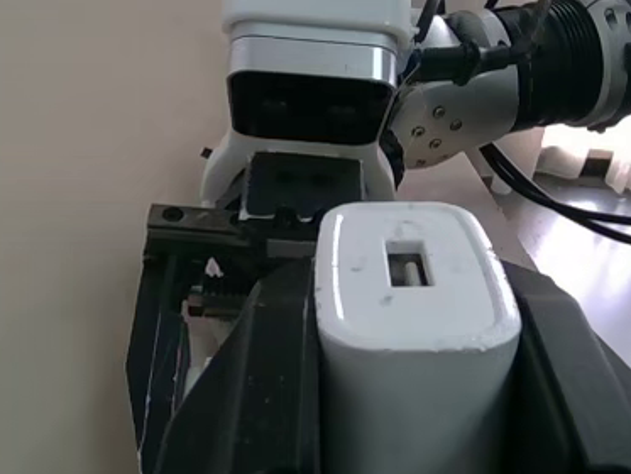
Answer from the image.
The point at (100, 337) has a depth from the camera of 8.7 inches.
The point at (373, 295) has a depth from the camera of 3.0 inches.
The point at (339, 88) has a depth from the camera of 6.1 inches.
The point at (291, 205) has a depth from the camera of 7.4 inches.
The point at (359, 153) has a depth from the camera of 7.6 inches.
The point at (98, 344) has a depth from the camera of 8.6 inches.
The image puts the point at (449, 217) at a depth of 3.7 inches.
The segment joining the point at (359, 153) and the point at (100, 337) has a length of 4.1 inches.
